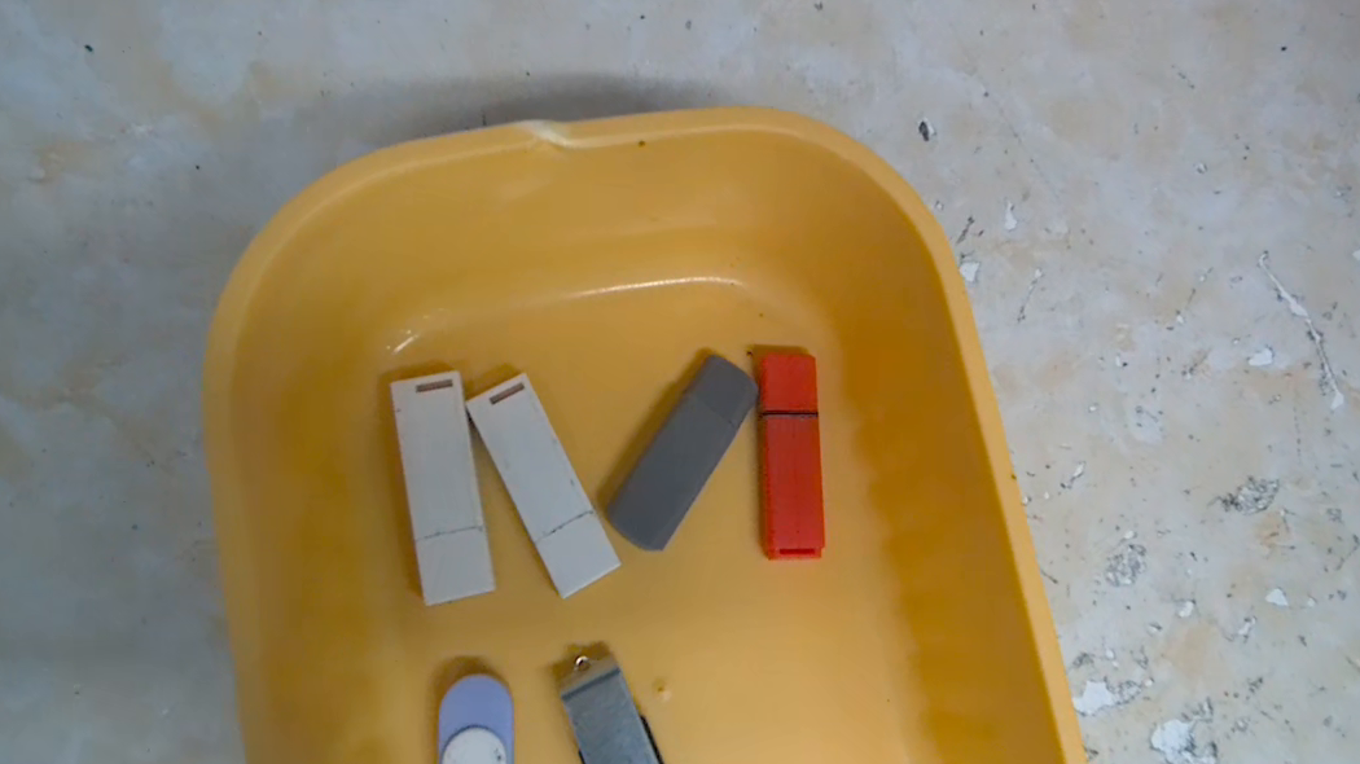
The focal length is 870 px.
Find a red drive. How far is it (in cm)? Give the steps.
Position in the image: (786, 370)
Opposite edges: (785, 350), (794, 558)
Size in the image = sqrt((794 - 785)^2 + (558 - 350)^2) = 208 px
True size ≈ 5.6 cm
Distance from the camera = focal length * true size / size in the image = 870 * 5.6 / 208 = 23.4 cm
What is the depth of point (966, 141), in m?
0.289
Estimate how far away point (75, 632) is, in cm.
21.2
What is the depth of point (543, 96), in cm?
26.1
